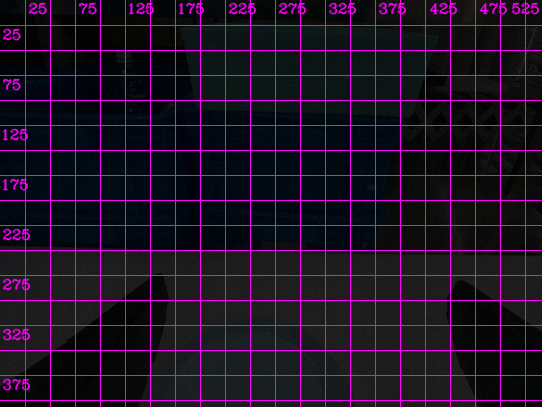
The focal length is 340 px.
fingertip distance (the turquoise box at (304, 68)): 38.8 cm
